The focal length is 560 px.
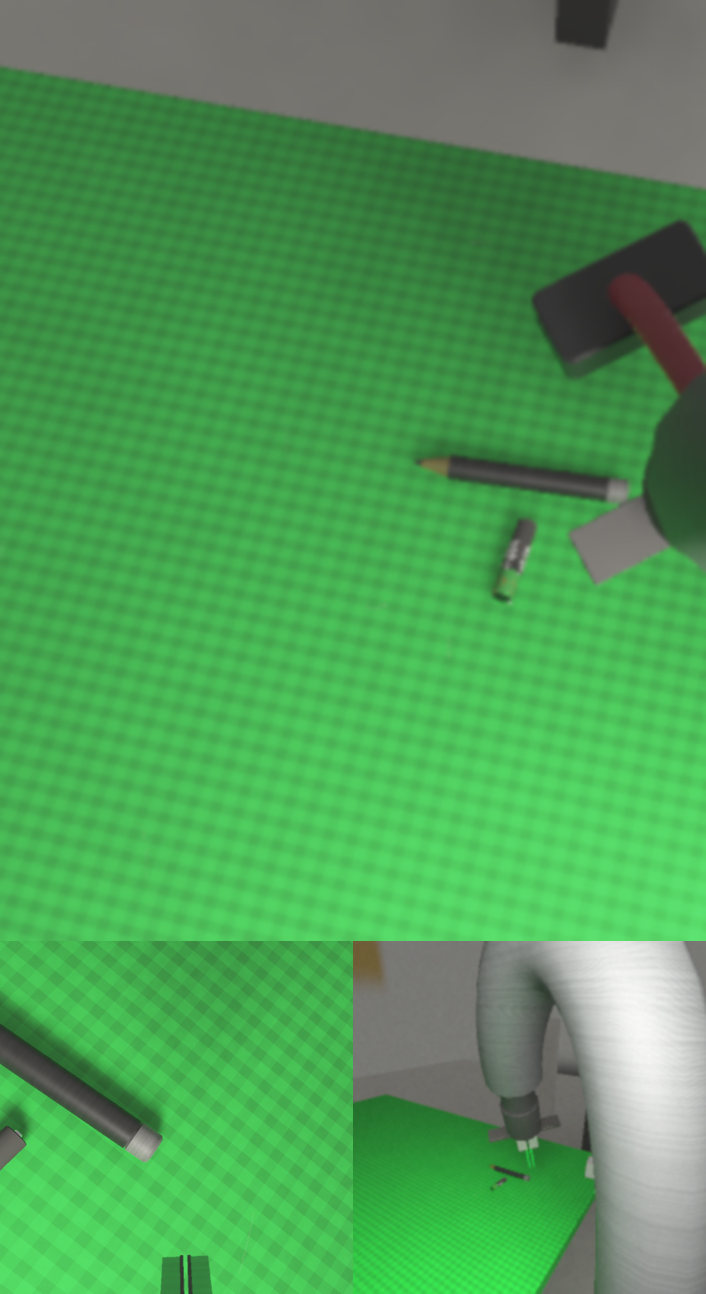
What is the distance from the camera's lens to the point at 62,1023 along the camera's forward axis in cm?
23.1

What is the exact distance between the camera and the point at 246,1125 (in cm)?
23.8

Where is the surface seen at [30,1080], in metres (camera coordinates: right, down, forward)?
(-0.056, -0.014, 0.214)

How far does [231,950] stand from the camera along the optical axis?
0.255m

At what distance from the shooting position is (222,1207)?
22.9cm

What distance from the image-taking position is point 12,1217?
21.1 cm

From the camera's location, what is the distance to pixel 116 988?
239 millimetres

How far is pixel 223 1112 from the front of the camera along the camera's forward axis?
23.8 centimetres

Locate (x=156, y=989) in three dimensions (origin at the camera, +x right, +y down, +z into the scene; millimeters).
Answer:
(-9, -56, 243)

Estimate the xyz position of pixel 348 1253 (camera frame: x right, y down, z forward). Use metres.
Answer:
(0.074, 0.058, 0.236)

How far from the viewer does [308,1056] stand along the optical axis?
0.252 meters

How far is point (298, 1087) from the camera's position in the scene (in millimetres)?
247
